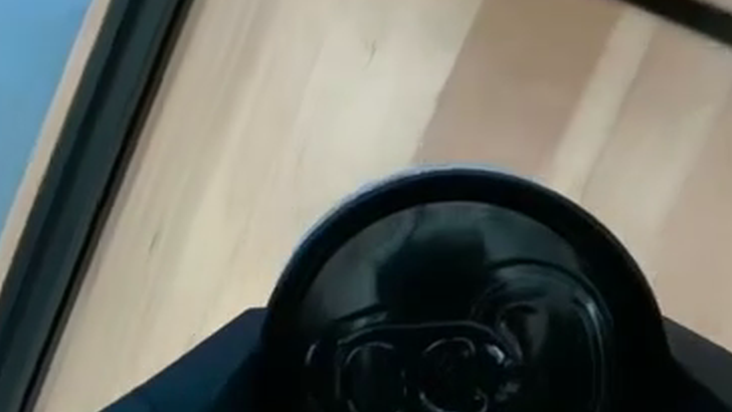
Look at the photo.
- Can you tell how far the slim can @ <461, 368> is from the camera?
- 3.5 in.
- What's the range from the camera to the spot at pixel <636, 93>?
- 9.3 in.
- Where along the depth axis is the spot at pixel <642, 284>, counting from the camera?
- 3.6 in.
